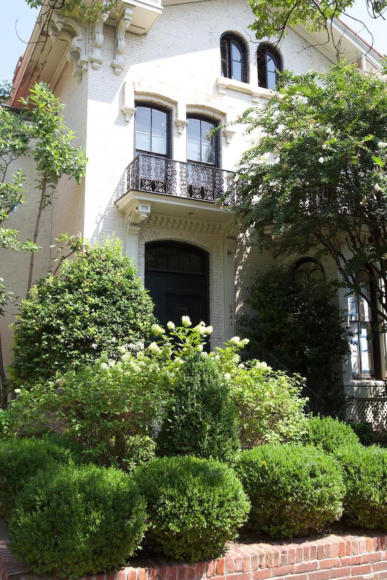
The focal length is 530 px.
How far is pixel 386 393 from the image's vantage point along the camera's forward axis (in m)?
11.9

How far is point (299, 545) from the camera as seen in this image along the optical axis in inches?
181

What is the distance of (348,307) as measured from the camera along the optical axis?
517 inches

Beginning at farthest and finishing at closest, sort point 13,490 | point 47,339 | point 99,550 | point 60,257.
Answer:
1. point 60,257
2. point 47,339
3. point 13,490
4. point 99,550

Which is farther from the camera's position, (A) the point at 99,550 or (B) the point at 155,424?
(B) the point at 155,424

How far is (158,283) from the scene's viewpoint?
12.7 m

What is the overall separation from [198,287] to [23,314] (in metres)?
4.69

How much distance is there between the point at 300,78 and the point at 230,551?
9.70 m

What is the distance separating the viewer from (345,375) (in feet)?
41.2

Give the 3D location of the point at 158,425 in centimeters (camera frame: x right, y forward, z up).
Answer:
(-36, 565, -142)

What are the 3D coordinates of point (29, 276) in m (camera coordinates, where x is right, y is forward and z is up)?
(-3.58, 11.80, 0.30)

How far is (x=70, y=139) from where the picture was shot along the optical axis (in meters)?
12.0

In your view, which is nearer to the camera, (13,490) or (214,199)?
(13,490)

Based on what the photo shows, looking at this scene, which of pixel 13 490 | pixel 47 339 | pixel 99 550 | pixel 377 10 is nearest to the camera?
pixel 99 550

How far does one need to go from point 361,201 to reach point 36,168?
6.94 metres

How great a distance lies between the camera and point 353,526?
5.13 metres

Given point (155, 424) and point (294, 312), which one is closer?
point (155, 424)

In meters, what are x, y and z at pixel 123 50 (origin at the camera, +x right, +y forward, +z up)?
(-1.64, 12.51, 5.65)

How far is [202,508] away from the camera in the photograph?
4122 mm

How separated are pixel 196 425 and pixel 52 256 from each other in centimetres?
925

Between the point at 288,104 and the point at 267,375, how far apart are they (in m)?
6.34

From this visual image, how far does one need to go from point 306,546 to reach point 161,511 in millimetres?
1392

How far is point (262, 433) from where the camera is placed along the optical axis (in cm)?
612
